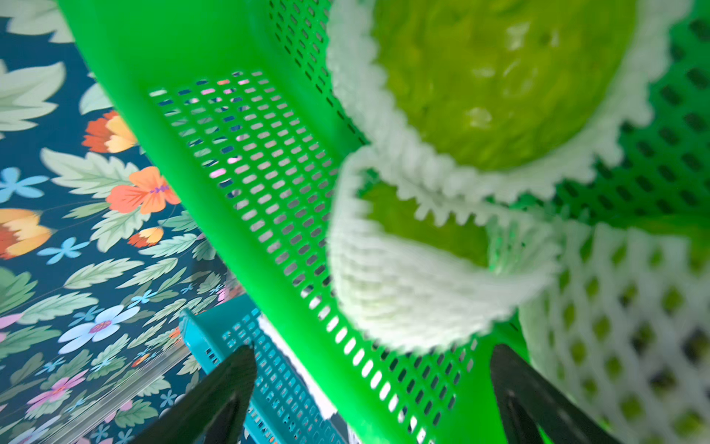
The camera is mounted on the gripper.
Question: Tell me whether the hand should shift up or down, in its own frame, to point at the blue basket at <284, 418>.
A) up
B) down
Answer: B) down

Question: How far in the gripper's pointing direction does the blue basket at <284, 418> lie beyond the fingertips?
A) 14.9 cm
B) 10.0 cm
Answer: B) 10.0 cm

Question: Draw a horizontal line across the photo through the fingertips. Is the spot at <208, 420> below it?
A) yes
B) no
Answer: A) yes

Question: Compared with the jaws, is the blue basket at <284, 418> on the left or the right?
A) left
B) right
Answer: A) left

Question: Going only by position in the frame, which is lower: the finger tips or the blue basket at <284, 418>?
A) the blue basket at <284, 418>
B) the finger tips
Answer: A) the blue basket at <284, 418>

